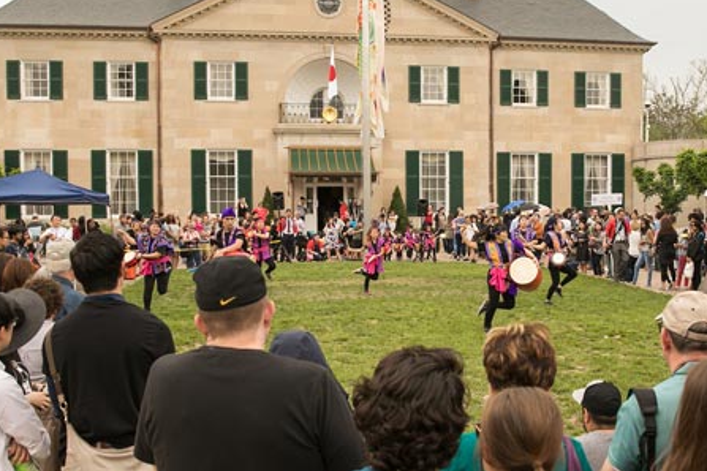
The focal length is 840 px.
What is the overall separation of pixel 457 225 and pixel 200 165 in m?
11.0

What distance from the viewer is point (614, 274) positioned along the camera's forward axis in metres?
22.1

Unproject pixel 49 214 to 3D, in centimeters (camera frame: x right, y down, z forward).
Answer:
(-1197, -83, 3487)

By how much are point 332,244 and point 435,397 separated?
27482mm

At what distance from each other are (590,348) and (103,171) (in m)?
26.9

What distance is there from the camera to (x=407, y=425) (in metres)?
2.04

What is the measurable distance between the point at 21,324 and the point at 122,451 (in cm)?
103

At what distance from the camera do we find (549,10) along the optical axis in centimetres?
3655

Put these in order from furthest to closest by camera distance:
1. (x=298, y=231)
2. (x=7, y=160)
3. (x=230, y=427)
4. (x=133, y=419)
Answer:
(x=7, y=160) → (x=298, y=231) → (x=133, y=419) → (x=230, y=427)

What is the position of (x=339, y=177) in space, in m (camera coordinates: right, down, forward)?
(-0.53, -2.34, 34.58)

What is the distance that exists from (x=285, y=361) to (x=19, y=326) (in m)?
2.20

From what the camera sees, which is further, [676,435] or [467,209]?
[467,209]

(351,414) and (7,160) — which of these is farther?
(7,160)

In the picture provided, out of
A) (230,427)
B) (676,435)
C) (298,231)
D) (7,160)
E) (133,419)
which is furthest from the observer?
(7,160)

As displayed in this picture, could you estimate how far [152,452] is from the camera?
2.97m

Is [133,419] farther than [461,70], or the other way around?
[461,70]

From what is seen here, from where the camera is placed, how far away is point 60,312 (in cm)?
599

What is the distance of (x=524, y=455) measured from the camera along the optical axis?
2202 mm

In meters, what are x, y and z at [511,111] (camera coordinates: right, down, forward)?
(6.64, -5.20, 35.00)

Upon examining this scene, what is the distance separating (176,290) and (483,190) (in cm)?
1794

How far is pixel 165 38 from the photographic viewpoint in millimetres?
34011

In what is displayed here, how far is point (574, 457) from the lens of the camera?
2.68 m

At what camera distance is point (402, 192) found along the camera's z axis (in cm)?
3453
